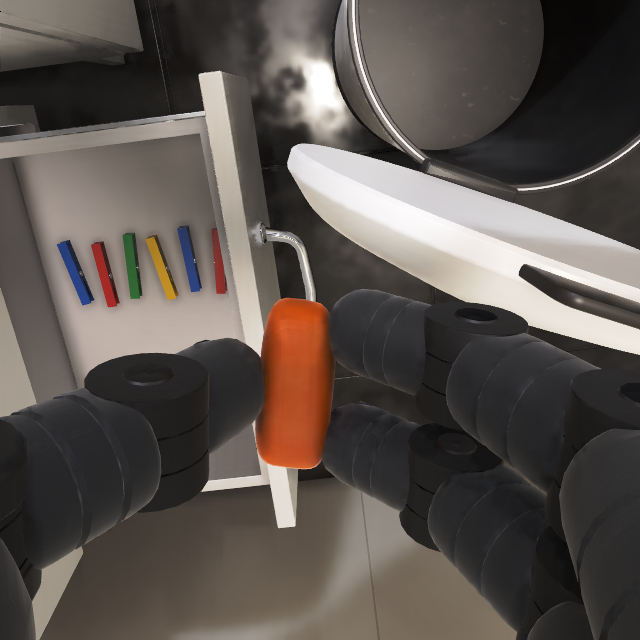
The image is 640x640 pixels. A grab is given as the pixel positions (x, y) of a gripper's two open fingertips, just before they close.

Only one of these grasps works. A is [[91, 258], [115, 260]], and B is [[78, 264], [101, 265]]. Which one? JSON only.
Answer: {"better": "A", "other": "finger_hits_object"}

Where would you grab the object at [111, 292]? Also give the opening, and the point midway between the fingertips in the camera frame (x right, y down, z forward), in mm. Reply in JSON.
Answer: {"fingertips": [[92, 275], [121, 271]], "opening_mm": 33, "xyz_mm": [-238, -52, 682]}

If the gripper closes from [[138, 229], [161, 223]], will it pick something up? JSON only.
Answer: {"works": false, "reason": "misses"}

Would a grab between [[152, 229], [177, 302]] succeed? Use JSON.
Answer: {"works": true}

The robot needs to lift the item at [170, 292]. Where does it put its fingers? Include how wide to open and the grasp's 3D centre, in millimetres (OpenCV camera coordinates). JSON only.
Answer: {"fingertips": [[149, 270], [178, 263]], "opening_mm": 34, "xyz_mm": [-174, -59, 680]}

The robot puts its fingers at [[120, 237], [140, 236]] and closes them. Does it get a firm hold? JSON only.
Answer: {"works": true}

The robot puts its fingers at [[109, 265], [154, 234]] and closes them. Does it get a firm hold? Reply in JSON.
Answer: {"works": false, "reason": "blocked"}

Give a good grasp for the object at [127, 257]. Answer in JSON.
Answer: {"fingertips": [[119, 265], [148, 264]]}

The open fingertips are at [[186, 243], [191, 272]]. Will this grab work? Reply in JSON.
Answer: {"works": false, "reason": "too_narrow"}

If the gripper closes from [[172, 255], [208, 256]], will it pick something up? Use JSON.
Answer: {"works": true}

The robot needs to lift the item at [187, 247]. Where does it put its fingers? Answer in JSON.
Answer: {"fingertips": [[176, 260], [205, 255]]}

